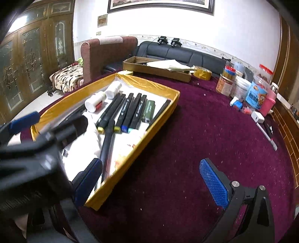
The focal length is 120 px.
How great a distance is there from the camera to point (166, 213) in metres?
0.126

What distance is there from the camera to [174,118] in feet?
0.908

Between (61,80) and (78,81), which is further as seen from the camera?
(61,80)

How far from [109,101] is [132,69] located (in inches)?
9.53

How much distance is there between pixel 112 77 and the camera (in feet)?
1.143

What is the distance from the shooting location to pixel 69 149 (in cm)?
17.6

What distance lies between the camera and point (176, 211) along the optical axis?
12.8 centimetres

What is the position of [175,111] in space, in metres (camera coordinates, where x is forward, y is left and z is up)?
(0.299, -0.068, 0.040)

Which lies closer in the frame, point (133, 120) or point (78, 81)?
point (133, 120)

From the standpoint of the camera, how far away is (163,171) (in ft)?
0.577

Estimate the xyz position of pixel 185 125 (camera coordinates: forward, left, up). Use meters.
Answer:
(0.265, -0.084, 0.004)

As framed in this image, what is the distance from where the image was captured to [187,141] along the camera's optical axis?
0.228 metres

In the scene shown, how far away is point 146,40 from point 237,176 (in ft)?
6.810

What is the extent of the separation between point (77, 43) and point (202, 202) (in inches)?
143.56

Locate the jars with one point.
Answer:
(256,95)

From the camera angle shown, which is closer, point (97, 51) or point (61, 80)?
point (97, 51)

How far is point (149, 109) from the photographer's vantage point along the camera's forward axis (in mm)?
269

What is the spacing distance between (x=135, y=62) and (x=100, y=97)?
454 mm
